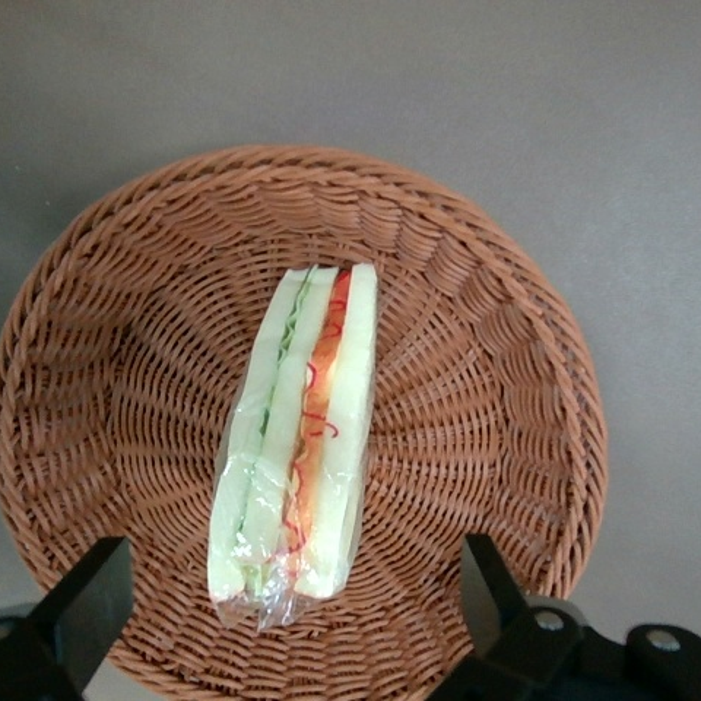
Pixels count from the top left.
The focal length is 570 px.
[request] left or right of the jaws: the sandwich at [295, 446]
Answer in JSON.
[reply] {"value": "left"}
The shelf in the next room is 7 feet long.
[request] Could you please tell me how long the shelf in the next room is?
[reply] The shelf in the next room is 7 feet long.
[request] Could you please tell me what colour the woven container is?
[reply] The woven container is brown.
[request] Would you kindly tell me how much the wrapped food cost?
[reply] I'm sorry, but the photo doesn't show how much it cost, so I can't tell.
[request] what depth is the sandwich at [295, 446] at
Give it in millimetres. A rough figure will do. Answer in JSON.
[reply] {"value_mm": 211}
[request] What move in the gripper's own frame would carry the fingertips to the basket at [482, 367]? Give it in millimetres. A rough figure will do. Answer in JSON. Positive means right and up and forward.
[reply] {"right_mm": 71, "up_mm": 26, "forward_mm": 133}
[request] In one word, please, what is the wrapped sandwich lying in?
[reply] Basket
